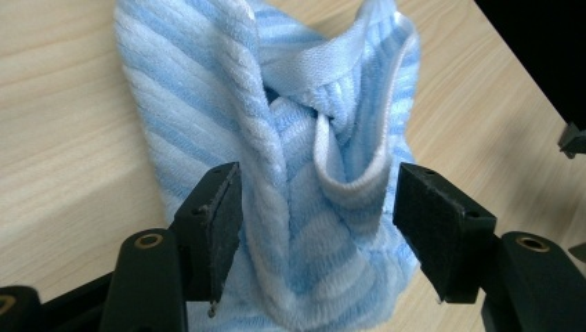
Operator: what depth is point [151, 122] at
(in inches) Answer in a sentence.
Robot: The z-distance from the camera to point [151, 122] is 5.4 inches.
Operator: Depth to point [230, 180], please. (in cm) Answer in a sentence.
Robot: Seen from the camera, point [230, 180] lies at a depth of 9.0 centimeters.
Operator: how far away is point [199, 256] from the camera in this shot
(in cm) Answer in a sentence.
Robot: Point [199, 256] is at a depth of 7.0 centimeters.
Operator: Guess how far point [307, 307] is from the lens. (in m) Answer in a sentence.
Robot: From the lens, point [307, 307] is about 0.115 meters away.
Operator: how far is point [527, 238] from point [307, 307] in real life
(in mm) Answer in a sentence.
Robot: In the real scene, point [307, 307] and point [527, 238] are separated by 78 millimeters, point to point.
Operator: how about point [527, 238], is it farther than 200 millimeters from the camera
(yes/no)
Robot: no
